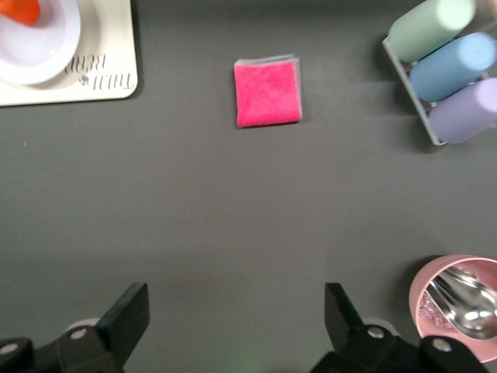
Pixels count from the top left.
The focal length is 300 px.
1. 6.2 centimeters wide hole, the pink cloth pass or not
No.
